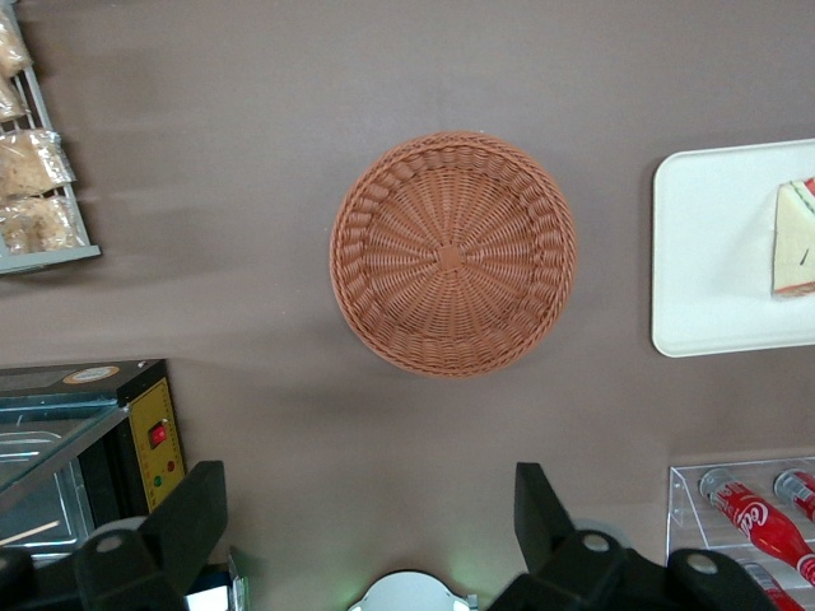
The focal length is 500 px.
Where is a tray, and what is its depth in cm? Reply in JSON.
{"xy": [715, 304], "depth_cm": 65.2}
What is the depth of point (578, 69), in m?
0.59
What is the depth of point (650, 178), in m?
0.62
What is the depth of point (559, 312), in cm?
60.1
